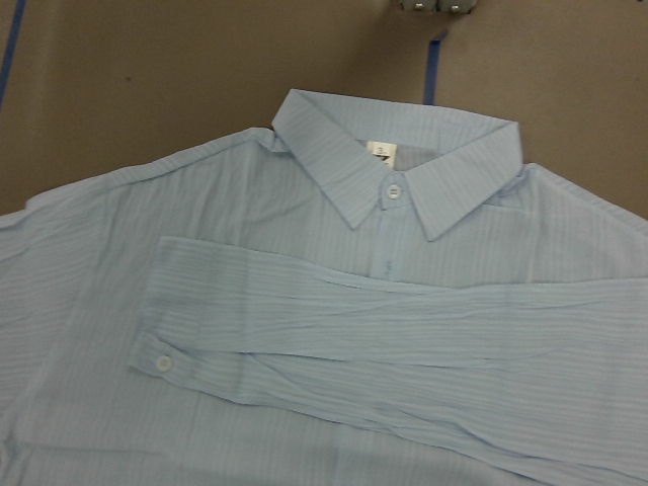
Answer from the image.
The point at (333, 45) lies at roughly forty-three centimetres from the camera.
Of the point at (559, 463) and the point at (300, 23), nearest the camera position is the point at (559, 463).
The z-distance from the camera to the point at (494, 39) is forty-three centimetres.
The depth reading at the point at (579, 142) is forty-one centimetres.
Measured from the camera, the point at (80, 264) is forty centimetres away.
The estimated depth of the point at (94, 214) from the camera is forty-one centimetres.
